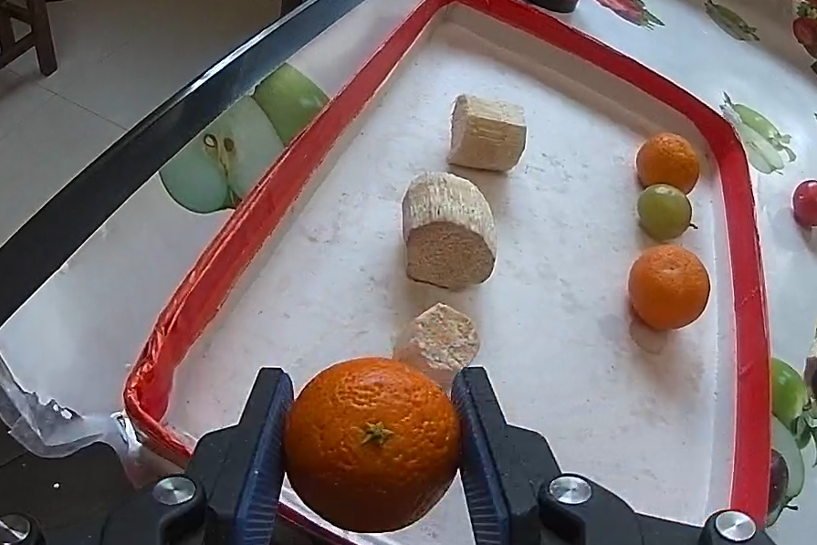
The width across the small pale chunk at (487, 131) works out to 3.3 cm.
